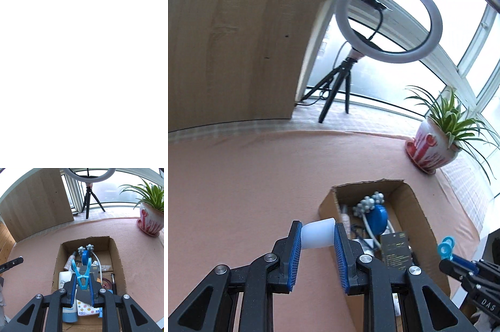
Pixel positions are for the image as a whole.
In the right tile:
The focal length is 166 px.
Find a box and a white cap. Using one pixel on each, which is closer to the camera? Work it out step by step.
Box: at (419, 209), depth ≈ 26.0 cm
White cap: at (318, 236), depth ≈ 11.7 cm
Comparison: 11.7 < 26.0
Answer: white cap
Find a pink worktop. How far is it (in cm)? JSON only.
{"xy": [209, 201], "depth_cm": 21.6}
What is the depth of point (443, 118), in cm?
35.6
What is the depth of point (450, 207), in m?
0.412
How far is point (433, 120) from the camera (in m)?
0.364
